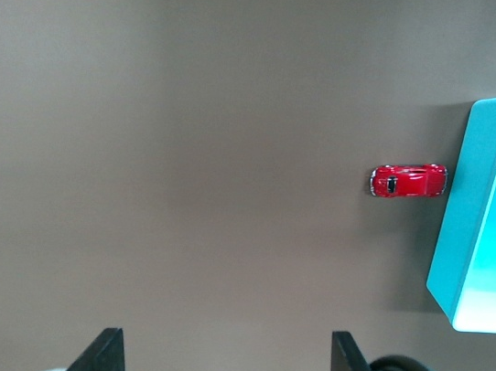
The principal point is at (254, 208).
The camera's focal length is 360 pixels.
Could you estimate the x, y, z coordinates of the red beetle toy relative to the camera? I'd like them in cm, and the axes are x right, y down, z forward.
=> 19.7, -4.1, 50.8
